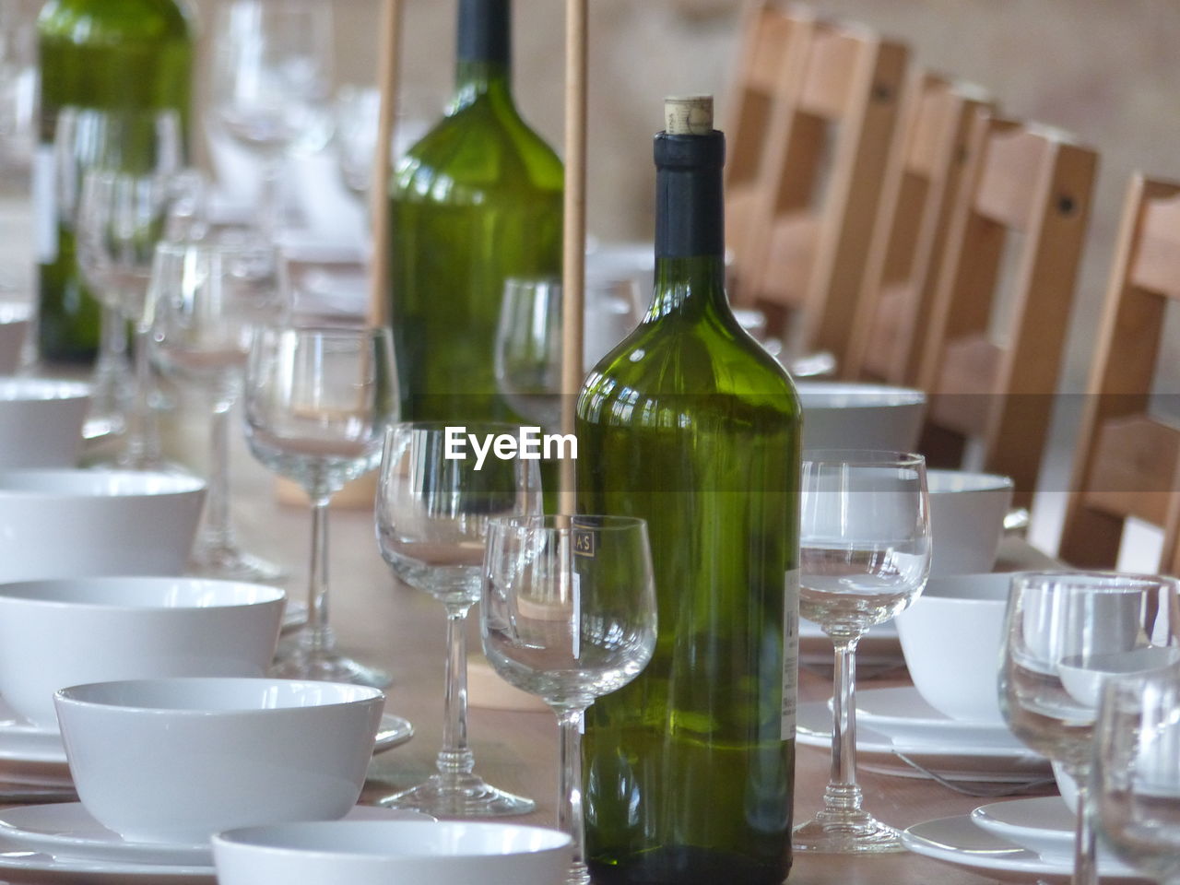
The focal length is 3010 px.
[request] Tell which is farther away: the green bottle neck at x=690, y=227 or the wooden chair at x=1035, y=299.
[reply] wooden chair
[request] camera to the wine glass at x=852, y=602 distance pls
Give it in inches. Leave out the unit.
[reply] 54.0
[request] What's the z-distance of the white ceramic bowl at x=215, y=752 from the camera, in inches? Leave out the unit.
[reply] 48.4
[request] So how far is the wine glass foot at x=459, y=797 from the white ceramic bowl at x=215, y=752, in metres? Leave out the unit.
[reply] 0.183
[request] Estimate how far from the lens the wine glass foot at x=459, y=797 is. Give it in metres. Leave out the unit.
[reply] 1.382
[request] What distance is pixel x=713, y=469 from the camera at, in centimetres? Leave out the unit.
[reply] 129.8
